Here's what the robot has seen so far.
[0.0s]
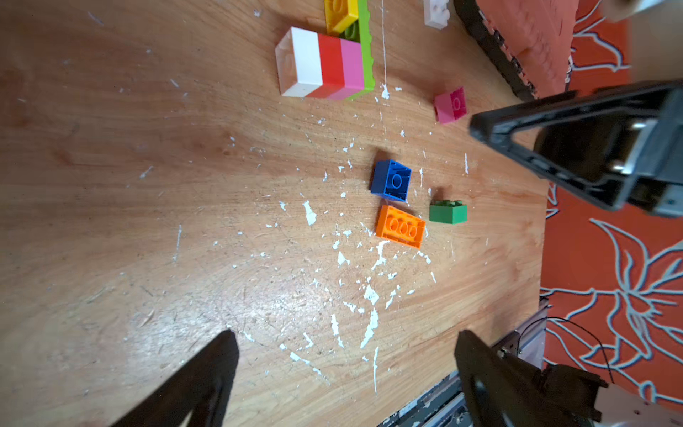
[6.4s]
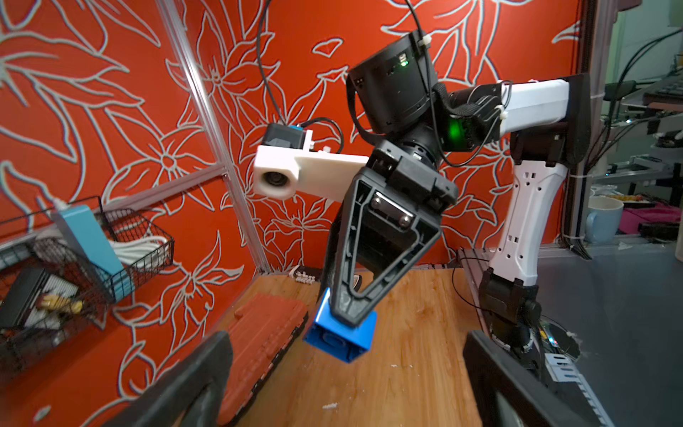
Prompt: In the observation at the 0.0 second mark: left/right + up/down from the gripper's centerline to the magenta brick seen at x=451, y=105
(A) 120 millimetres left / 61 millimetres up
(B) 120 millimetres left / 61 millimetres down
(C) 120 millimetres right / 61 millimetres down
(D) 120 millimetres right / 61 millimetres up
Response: (D)

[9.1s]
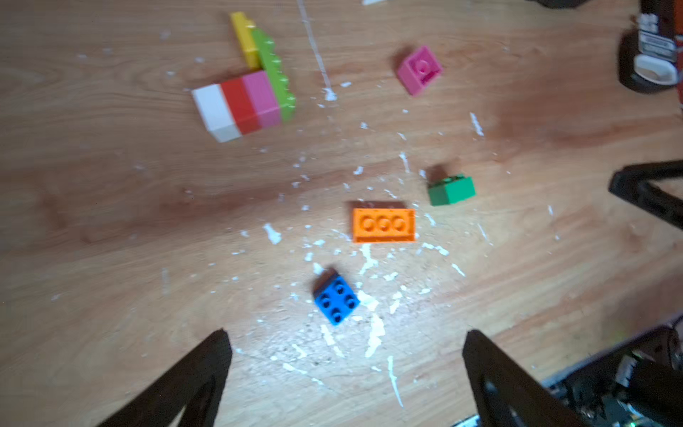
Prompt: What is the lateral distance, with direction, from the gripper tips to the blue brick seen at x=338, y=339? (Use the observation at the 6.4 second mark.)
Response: 4 millimetres left

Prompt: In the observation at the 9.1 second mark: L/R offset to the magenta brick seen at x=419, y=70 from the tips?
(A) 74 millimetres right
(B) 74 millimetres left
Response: (A)

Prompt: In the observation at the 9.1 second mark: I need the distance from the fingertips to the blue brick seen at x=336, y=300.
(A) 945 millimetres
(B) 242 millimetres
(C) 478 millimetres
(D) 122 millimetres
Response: (D)

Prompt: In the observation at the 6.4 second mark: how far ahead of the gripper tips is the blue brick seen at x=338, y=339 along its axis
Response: 22 millimetres

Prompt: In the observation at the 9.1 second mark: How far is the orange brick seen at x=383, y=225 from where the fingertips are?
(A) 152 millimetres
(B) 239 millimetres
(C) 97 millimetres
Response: (A)

